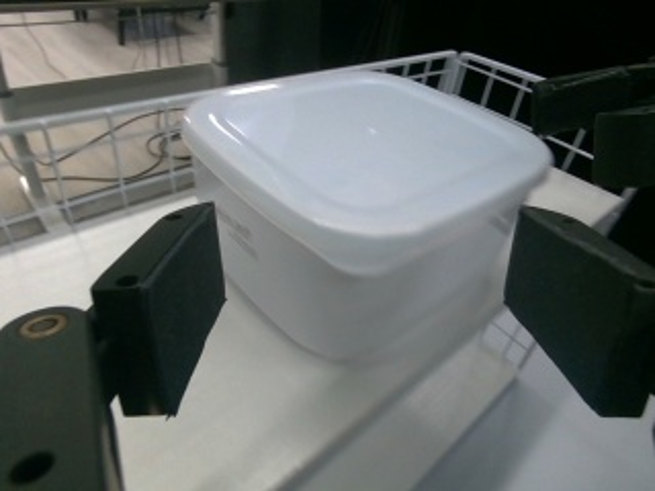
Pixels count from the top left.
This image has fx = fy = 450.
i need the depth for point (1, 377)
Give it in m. 0.058 metres.
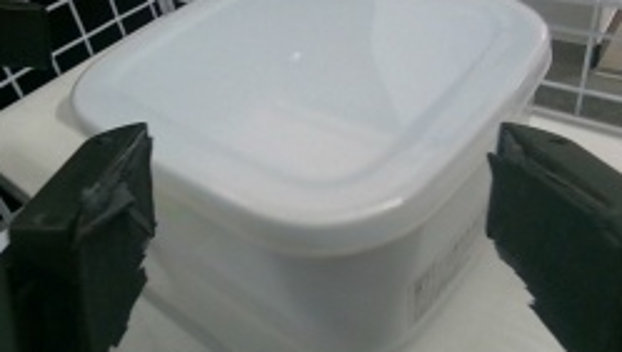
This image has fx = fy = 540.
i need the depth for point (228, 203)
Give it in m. 0.122 metres.
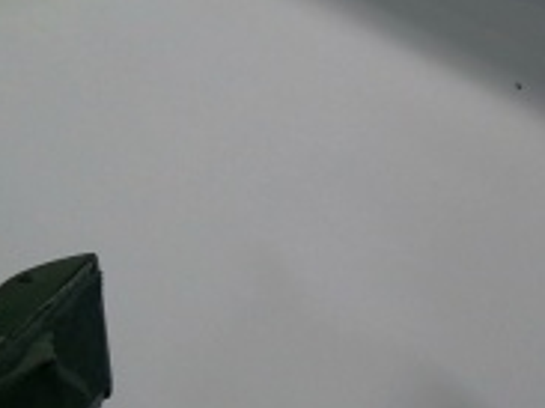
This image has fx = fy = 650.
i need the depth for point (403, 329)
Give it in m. 0.159 metres.
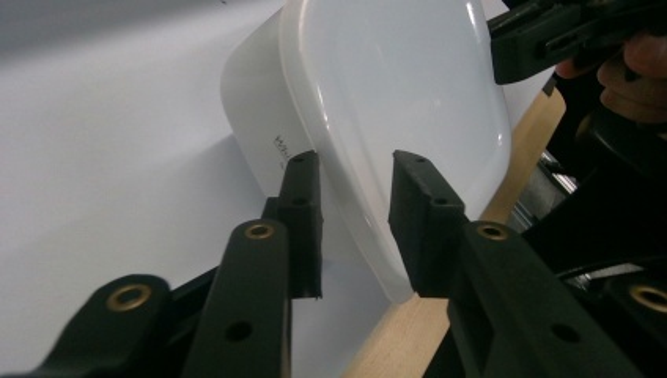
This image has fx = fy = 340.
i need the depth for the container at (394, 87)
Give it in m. 0.133 metres.
